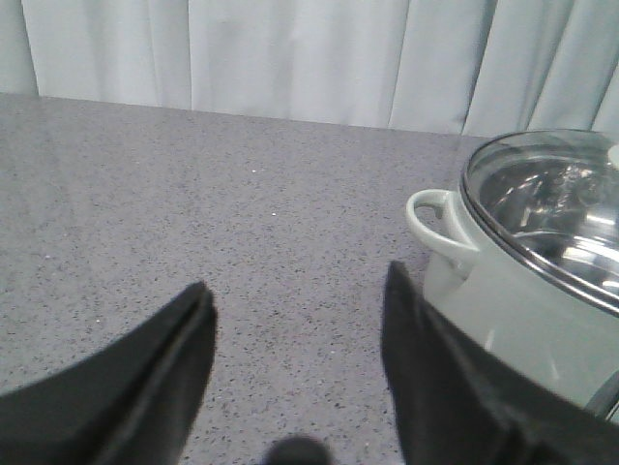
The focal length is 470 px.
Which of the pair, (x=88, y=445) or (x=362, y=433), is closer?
(x=88, y=445)

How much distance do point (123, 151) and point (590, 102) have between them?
2.240 feet

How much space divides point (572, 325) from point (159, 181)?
18.45 inches

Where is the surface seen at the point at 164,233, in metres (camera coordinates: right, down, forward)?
(-0.150, 0.024, 0.490)

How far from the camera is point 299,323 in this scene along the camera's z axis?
1.299 feet

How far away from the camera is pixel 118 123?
71.6 centimetres

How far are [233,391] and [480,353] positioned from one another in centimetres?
28.4

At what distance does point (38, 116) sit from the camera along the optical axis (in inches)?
28.32

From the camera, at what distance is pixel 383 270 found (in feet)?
1.51

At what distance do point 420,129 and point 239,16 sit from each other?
32.4 centimetres

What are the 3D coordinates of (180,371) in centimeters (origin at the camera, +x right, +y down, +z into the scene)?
(-2.5, 3.1, 9.2)

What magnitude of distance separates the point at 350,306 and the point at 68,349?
0.23m

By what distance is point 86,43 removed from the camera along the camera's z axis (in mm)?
727

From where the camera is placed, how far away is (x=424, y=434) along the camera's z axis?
3.62 inches

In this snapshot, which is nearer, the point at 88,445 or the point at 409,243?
the point at 88,445

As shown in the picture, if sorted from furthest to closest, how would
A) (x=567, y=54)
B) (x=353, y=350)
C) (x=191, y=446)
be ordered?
(x=567, y=54)
(x=353, y=350)
(x=191, y=446)

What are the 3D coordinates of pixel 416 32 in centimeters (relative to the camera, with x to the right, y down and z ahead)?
(15.1, -25.5, 68.1)

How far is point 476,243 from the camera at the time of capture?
293 mm

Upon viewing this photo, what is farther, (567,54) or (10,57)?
(10,57)

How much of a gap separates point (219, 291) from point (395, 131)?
0.44 metres

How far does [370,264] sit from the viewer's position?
466 millimetres

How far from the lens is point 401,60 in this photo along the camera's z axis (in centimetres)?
70.4

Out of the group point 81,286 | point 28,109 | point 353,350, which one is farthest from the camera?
point 28,109
